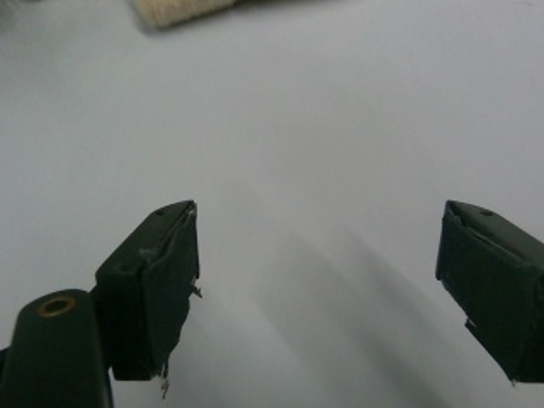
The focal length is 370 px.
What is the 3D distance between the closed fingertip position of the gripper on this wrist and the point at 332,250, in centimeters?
2.6

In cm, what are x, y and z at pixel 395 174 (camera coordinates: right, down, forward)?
(5.0, -1.2, 14.8)

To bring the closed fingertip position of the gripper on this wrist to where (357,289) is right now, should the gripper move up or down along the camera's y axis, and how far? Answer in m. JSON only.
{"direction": "down", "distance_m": 0.023}

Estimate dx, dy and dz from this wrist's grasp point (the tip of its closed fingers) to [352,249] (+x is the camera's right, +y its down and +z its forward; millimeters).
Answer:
(16, 10, 21)

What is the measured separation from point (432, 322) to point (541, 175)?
0.253 ft

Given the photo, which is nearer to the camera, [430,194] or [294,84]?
[430,194]

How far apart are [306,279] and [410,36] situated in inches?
5.50

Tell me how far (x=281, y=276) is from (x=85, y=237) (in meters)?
0.079

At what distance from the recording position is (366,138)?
0.158 meters

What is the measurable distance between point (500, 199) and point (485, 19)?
0.112 meters

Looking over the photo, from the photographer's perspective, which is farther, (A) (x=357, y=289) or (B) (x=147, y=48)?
(B) (x=147, y=48)

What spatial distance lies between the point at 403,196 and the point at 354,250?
31mm

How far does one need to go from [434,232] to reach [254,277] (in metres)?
0.068

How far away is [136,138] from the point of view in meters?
0.169

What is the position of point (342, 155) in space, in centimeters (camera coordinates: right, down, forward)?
(3.0, -2.0, 15.4)

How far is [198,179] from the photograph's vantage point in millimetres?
155

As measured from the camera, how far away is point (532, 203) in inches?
5.35

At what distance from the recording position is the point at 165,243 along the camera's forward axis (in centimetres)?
7.7

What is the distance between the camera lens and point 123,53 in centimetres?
19.8

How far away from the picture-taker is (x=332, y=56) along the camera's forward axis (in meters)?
0.184

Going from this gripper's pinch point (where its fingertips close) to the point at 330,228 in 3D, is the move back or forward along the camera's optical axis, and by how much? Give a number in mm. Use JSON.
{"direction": "forward", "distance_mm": 26}

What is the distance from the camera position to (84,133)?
0.173 metres

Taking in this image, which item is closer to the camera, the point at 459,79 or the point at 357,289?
the point at 357,289

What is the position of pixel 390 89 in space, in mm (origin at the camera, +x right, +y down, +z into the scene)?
(55, -54, 170)

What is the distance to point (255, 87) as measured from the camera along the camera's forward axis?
17.8 centimetres

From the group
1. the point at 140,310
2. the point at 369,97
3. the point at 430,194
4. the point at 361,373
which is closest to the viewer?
the point at 140,310

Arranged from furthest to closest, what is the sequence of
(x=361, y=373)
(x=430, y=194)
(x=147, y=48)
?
(x=147, y=48) > (x=430, y=194) > (x=361, y=373)
